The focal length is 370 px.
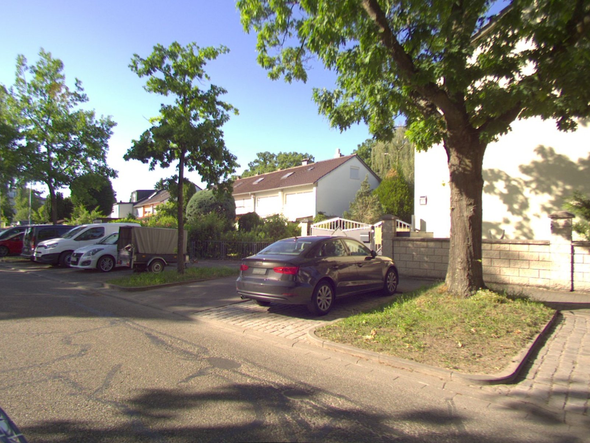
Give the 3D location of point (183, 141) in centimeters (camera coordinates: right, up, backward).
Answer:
(-322, 222, -1041)

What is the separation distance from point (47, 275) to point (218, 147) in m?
7.52

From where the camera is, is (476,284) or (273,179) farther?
(273,179)

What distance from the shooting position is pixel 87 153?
2011 cm

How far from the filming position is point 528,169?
1159 centimetres

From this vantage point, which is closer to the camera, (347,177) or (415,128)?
(415,128)

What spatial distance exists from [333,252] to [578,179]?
27.1 ft

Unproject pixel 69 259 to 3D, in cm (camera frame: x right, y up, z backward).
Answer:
(-826, -136, -1311)

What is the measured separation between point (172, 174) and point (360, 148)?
4731 centimetres

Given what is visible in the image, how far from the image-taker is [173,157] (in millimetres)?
11229

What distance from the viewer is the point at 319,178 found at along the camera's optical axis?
31.1 m

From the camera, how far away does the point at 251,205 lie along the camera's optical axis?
3873 centimetres

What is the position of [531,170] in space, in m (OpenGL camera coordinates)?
(7.18, 1.51, -11.54)

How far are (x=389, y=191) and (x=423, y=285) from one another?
22.3m

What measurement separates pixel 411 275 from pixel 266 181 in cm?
3019

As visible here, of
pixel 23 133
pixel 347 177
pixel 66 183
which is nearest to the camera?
pixel 23 133

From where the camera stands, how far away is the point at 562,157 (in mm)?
11077

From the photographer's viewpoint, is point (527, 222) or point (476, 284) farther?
point (527, 222)

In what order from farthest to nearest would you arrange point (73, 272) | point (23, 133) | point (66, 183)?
point (66, 183), point (23, 133), point (73, 272)

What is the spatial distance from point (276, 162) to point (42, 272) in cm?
5556

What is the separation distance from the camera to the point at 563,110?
6.14m

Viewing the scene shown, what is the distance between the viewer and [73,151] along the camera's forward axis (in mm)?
17807

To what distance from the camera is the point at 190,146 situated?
9.61 m
